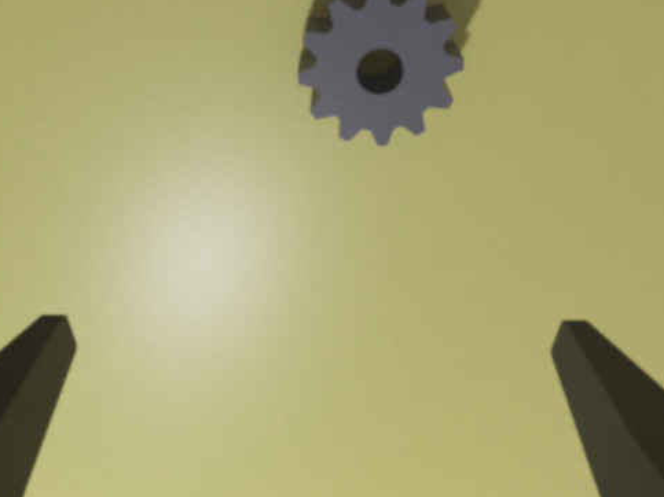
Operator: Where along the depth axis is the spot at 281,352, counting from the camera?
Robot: Approx. 11 inches.
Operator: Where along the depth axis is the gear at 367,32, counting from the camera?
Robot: Approx. 6 inches.
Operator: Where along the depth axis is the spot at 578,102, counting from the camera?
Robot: Approx. 8 inches.
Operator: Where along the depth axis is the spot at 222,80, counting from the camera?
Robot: Approx. 7 inches.
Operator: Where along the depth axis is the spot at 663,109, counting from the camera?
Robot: Approx. 8 inches.
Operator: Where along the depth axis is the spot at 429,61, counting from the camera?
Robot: Approx. 7 inches.
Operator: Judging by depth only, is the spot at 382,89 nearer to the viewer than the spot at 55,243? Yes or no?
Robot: Yes.
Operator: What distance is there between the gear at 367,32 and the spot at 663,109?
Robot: Approx. 4 inches.
